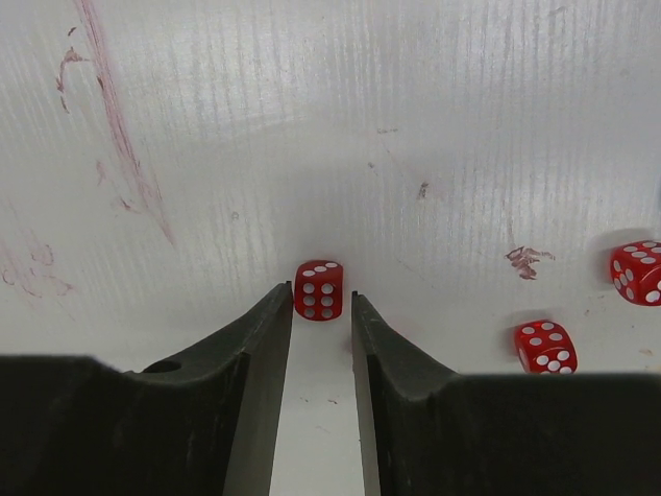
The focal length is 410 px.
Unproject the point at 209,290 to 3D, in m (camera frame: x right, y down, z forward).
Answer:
(-0.050, 0.018, 0.168)

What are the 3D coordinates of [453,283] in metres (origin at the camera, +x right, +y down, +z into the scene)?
(0.048, 0.014, 0.160)

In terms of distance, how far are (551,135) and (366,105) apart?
0.063m

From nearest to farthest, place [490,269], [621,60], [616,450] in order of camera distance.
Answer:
[616,450]
[621,60]
[490,269]

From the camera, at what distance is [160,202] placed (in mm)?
155

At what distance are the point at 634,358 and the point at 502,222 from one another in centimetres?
8.7

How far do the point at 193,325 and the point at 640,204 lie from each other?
0.179 metres

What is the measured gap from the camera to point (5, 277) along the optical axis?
6.75 inches

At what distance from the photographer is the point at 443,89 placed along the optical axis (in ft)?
0.440

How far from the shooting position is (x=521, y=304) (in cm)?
16.1

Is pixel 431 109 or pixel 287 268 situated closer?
pixel 431 109

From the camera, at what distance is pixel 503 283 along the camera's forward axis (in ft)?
0.520

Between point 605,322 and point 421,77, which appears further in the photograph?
point 605,322

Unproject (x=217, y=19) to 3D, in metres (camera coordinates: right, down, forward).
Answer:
(-0.036, -0.073, 0.131)

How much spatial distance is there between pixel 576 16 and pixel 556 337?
0.110 metres

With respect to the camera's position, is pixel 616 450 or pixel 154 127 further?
pixel 154 127

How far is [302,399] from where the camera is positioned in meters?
0.186

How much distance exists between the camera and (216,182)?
0.494ft

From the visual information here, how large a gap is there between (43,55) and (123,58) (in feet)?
0.091

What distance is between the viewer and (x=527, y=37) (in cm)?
12.7

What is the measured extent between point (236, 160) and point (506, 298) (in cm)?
11.6

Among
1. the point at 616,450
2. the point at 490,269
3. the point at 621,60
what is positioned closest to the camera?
the point at 616,450

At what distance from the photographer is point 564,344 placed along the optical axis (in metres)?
0.150
